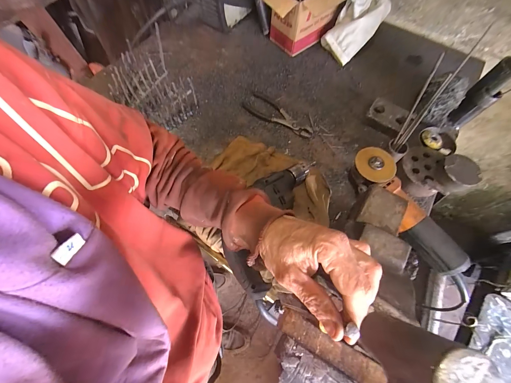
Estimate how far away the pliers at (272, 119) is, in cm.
61.8
